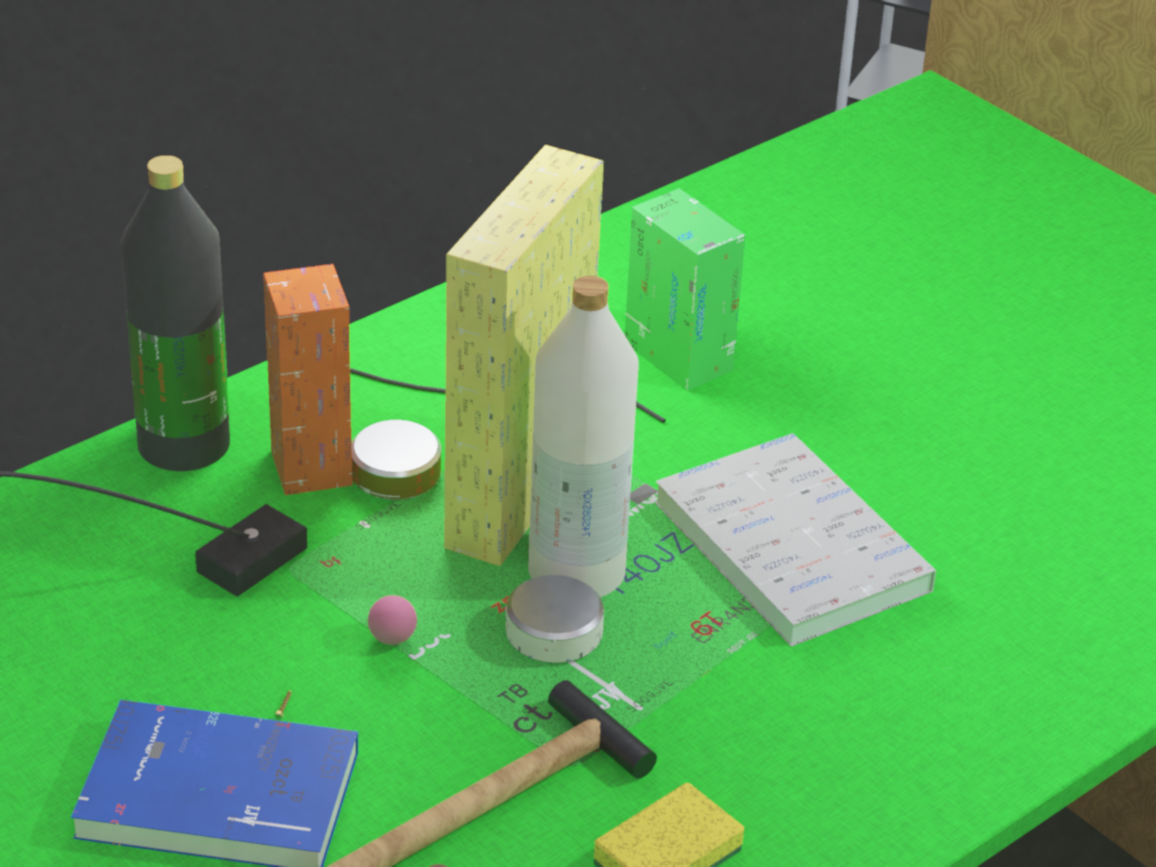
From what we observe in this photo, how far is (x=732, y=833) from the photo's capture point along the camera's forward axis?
211.7 cm

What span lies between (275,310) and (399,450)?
198mm

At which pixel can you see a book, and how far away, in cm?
[794,538], 241.1 cm

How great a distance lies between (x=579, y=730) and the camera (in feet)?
7.231

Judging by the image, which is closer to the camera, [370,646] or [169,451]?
[370,646]

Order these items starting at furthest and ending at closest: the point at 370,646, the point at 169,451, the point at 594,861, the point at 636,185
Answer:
the point at 636,185 > the point at 169,451 > the point at 370,646 > the point at 594,861

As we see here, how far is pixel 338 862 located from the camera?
2079 millimetres

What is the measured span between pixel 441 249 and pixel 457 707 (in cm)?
227.5

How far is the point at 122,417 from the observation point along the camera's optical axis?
13.336 feet

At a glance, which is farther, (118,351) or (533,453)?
(118,351)

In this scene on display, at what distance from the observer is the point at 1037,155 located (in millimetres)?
3005

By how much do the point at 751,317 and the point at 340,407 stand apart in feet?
1.664

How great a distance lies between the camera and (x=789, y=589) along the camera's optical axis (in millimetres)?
2356

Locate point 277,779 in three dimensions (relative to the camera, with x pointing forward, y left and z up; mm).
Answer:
(2148, 243, -280)

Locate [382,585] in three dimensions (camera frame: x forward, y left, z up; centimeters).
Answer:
(237.8, 17.5, -13.6)

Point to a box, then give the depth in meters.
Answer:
[505, 338], 2.249 meters

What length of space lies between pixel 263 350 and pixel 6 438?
1.446 feet

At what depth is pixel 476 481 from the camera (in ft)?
7.733

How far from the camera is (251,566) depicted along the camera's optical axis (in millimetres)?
2355
